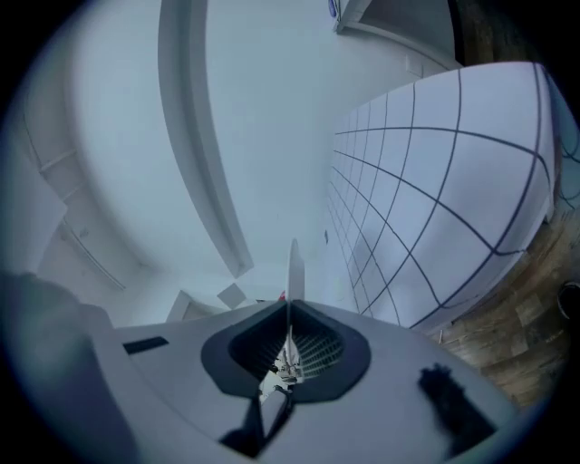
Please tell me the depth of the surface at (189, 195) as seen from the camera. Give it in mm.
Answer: 557 mm
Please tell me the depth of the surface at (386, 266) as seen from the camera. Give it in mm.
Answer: 171 mm
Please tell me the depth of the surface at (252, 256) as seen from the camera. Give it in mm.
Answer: 1044 mm
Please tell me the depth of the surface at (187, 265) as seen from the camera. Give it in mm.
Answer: 1002 mm
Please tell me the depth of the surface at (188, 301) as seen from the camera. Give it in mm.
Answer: 1105 mm
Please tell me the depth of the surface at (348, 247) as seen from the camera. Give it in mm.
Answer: 335 mm
